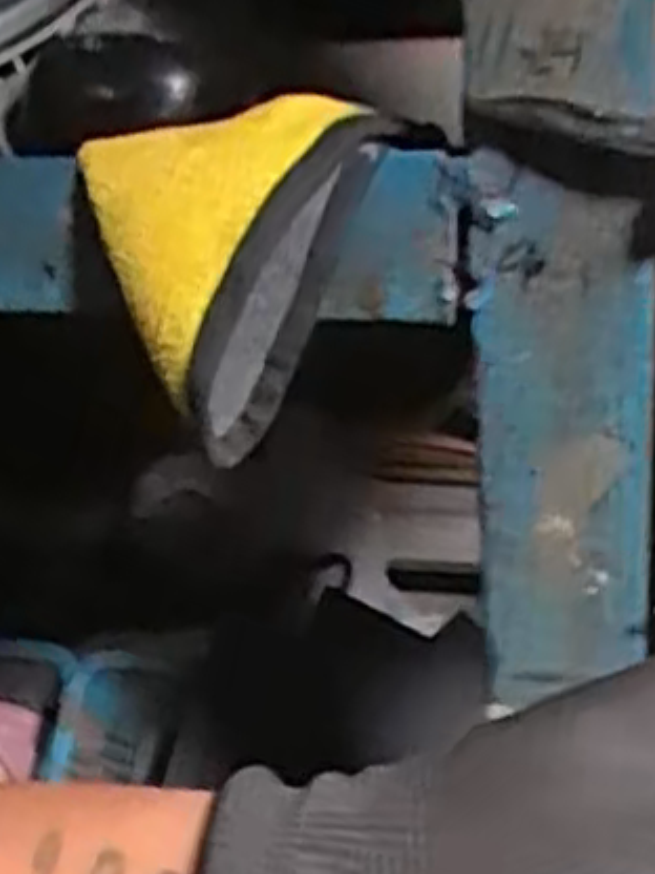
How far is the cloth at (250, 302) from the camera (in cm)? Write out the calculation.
Opposite edges: (234, 114), (234, 465)
Actual span ~ 9.4 cm
Span in pixels = 465 - 114 = 351 px
Focal length ~ 1320 px
Depth = focal length * actual span / span in pixels = 1320 * 9.4 / 351 = 35.4 cm
